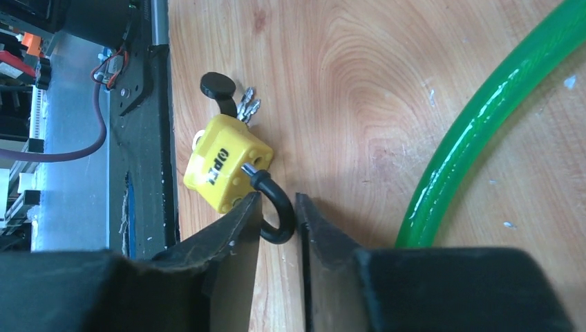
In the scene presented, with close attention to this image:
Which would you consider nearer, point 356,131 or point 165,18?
point 356,131

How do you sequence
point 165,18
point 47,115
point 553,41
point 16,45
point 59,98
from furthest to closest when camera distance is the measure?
1. point 16,45
2. point 47,115
3. point 59,98
4. point 165,18
5. point 553,41

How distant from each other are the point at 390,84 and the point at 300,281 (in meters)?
0.103

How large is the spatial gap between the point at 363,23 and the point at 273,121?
2.75 inches

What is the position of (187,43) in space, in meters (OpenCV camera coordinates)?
(-0.088, -0.103, 0.254)

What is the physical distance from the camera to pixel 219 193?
15.7 cm

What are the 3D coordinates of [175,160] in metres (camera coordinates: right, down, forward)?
(-0.099, -0.003, 0.255)

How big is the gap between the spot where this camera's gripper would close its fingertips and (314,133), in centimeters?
3.9

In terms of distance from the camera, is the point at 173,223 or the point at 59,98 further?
the point at 59,98

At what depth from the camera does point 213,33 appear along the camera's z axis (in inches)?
8.99

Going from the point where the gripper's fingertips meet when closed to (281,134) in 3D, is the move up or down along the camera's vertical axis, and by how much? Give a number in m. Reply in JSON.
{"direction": "up", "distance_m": 0.035}

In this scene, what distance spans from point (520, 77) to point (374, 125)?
0.054m

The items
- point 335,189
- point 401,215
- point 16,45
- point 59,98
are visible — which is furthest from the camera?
point 16,45

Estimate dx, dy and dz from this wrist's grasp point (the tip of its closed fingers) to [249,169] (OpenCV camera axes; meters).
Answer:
(-0.015, -0.015, 0.002)

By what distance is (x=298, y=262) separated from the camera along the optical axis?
5.95 inches

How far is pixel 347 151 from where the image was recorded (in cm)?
13.9

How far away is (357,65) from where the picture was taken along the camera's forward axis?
0.460ft

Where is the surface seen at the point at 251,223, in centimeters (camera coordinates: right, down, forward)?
(-1.5, 2.3, 11.6)

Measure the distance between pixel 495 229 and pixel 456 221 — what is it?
0.012 m

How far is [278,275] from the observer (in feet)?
0.524

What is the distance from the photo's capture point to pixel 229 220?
104mm

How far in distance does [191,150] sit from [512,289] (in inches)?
8.89

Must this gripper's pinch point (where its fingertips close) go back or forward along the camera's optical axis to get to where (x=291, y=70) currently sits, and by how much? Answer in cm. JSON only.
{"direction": "forward", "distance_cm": 1.9}

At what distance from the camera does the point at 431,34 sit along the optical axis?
0.390 feet

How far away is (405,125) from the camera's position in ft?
0.401

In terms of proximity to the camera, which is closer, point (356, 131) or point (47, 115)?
point (356, 131)
